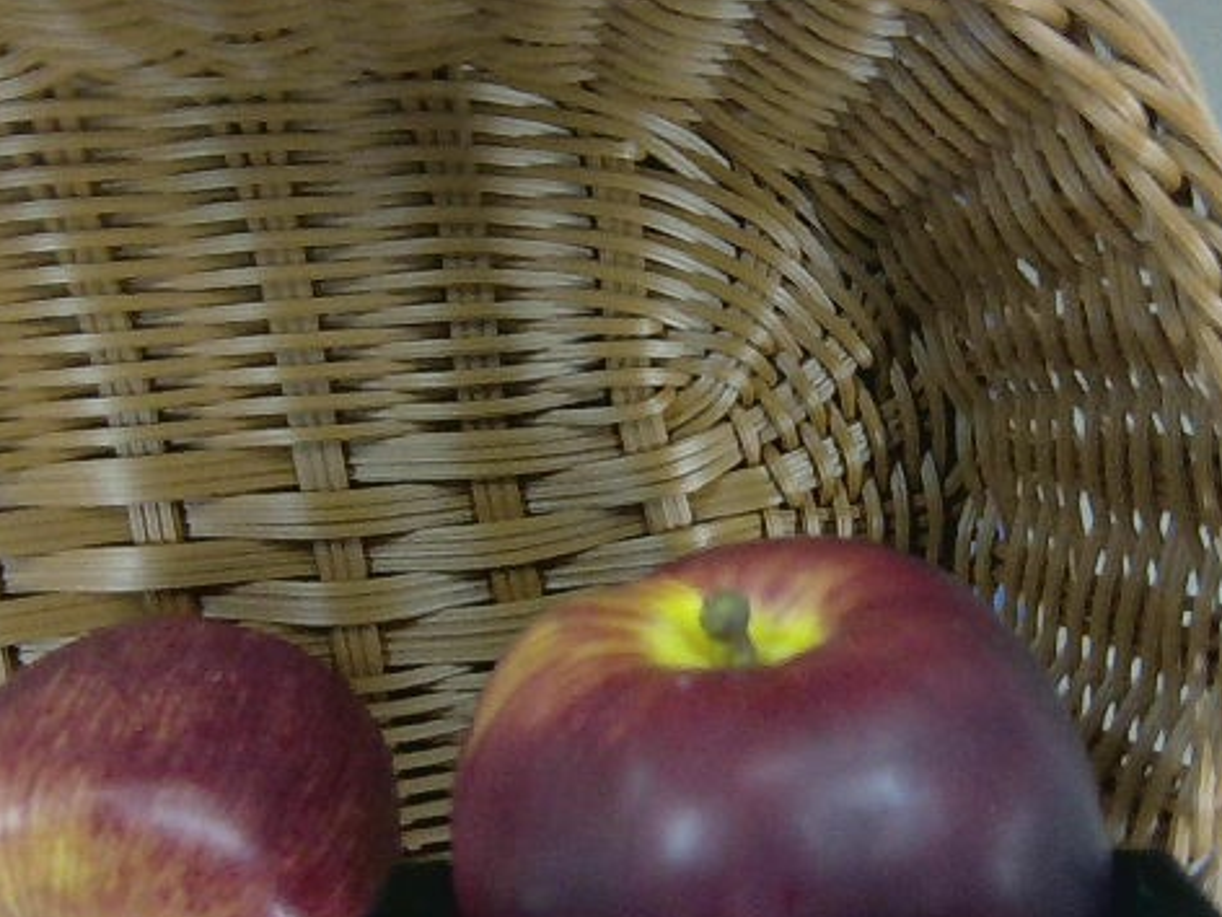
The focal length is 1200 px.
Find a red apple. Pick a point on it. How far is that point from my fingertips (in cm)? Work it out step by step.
Where the fingertips would meet: at (774, 895), depth ≈ 16.0 cm
Red apple: at (788, 843), depth ≈ 12.3 cm
Forward = object depth − fingertip depth = 12.3 − 16.0 = -3.7 cm
Right of the fingertips ≈ -0.1 cm
Down from the fingertips ≈ -1.9 cm
Distance = √(forward² + right² + down²) = √((-3.7)² + (-0.1)² + (-1.9)²) = 4.2 cm
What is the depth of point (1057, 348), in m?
0.202
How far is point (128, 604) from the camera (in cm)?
22.3
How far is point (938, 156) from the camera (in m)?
0.196
